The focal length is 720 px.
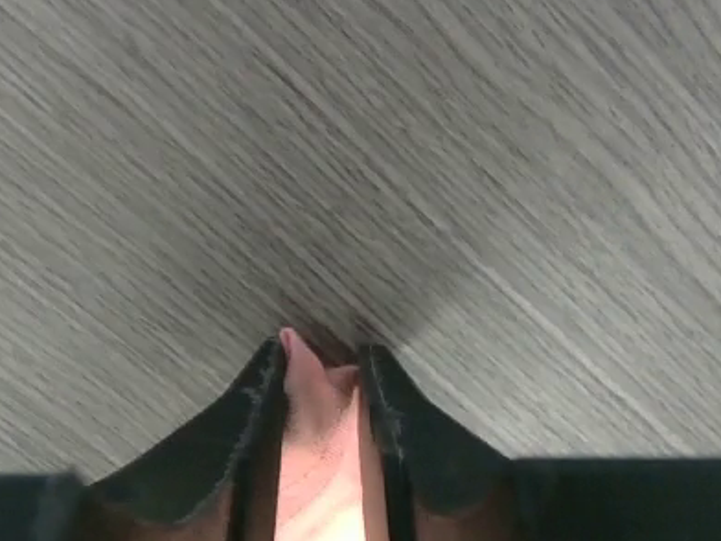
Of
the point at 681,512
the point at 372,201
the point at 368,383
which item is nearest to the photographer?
the point at 681,512

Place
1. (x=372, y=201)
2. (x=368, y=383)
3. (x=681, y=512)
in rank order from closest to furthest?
1. (x=681, y=512)
2. (x=368, y=383)
3. (x=372, y=201)

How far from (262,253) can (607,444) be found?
0.290 feet

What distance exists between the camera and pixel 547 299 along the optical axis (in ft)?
0.491

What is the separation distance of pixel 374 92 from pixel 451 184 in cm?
2.3

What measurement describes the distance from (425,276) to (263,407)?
54 mm

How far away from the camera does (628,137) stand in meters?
0.138

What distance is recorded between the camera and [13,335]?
0.150m

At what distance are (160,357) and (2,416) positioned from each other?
3.9 cm

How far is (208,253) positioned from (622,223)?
82 mm

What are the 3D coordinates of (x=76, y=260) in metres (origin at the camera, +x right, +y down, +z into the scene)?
(-0.057, -0.002, 0.144)

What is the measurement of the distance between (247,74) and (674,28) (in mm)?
78

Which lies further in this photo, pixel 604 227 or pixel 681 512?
pixel 604 227

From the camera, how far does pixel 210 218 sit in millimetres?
141

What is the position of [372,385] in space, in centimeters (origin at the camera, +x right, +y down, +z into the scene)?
(0.2, 1.8, 11.6)

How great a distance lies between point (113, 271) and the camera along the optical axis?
14.5 centimetres

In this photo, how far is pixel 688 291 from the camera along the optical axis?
0.150m

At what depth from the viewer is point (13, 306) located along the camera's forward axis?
147 millimetres

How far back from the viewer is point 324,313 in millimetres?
149

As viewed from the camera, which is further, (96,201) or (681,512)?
(96,201)

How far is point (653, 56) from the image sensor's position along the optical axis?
5.21 inches

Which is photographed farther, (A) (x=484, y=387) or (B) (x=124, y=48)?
(A) (x=484, y=387)

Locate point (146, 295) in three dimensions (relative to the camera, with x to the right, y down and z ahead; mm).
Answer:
(-44, 5, 147)
